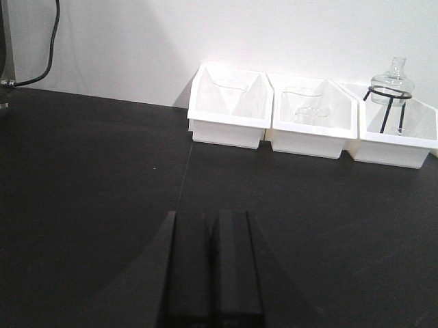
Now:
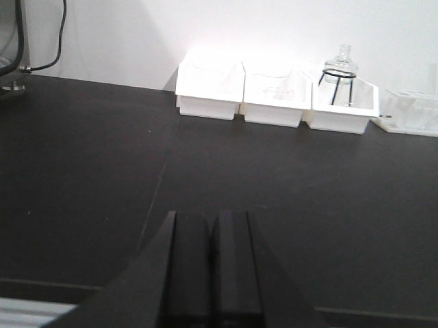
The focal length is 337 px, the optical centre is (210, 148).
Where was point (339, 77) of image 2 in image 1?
[390, 97]
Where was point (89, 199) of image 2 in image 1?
[59, 302]
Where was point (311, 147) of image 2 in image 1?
[361, 192]
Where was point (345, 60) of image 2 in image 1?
[399, 76]
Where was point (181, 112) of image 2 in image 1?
[195, 138]
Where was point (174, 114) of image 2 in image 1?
[185, 141]
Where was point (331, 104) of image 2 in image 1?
[381, 131]
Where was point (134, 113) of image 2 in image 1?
[136, 140]
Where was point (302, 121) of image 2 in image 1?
[343, 150]
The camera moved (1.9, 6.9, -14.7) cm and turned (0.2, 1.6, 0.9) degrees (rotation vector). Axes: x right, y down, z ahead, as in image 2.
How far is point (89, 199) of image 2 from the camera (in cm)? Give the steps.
Match in image 1: (59, 302)
Lens distortion: small
With the camera's turn undone = (59, 302) rotated by (-0.2, -1.6, -0.9) degrees = (50, 308)
Shift in y = 308 - 199 = 109 px
Pixels from centre = 308 - 148 = 160 px
Depth = (focal length × move down - pixels from centre × move ahead) / shift = (337 × 6.9 - 160 × (-14.7)) / 109 = (2325.3 - (-2352)) / 109 = 4677.3 / 109 = 42.9 cm
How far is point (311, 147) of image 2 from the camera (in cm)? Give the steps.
Match in image 1: (361, 192)
Lens distortion: small
With the camera's turn undone = (361, 192) rotated by (-0.2, -1.6, -0.9) degrees = (351, 190)
Shift in y = 190 - 147 = 43 px
Pixels from centre = 190 - 148 = 42 px
Depth = (focal length × move down - pixels from centre × move ahead) / shift = (337 × 6.9 - 42 × (-14.7)) / 43 = (2325.3 - (-617.4)) / 43 = 2942.7 / 43 = 68.4 cm
